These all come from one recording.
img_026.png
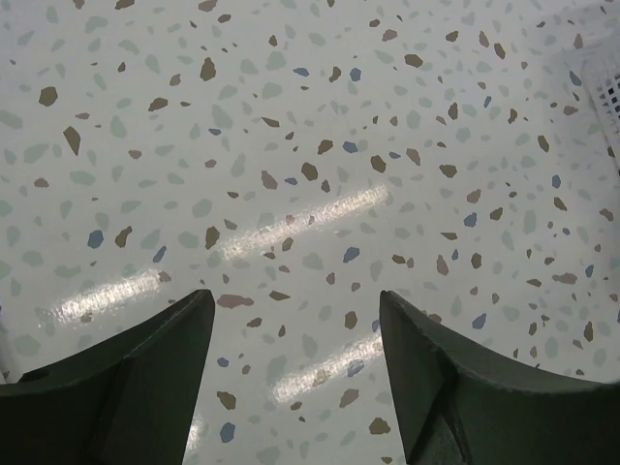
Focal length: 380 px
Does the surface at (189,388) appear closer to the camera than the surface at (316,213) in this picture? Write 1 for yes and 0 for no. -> 1
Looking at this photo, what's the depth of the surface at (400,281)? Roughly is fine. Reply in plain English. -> From where the picture was taken, the surface at (400,281) is about 36 cm away.
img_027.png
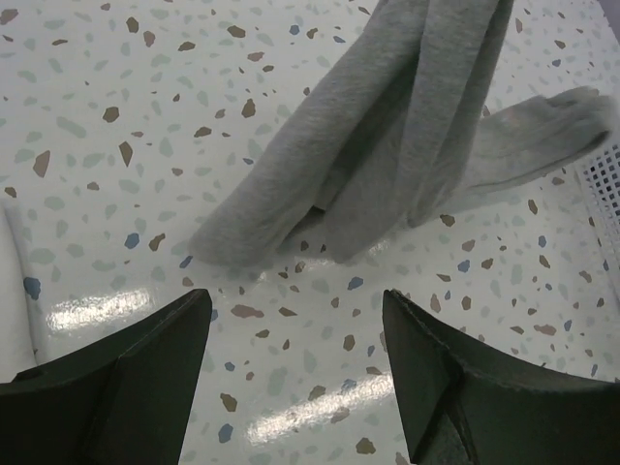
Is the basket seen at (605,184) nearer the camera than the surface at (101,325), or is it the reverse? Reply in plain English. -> Comparing the basket seen at (605,184) and the surface at (101,325), the smaller distance from the camera belongs to the surface at (101,325).
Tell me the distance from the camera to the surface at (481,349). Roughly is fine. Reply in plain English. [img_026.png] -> The range from the camera to the surface at (481,349) is 9 cm.
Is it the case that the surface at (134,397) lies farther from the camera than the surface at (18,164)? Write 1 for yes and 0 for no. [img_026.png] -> 0
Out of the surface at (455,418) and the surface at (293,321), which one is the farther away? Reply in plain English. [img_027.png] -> For the surface at (455,418) versus the surface at (293,321), the deeper object is the surface at (293,321).
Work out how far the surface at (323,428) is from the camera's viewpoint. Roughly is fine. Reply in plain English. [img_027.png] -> Measured from the camera, the surface at (323,428) is 35 cm away.
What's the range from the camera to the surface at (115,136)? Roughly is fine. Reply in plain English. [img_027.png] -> The surface at (115,136) lies at roughly 38 cm from the camera.
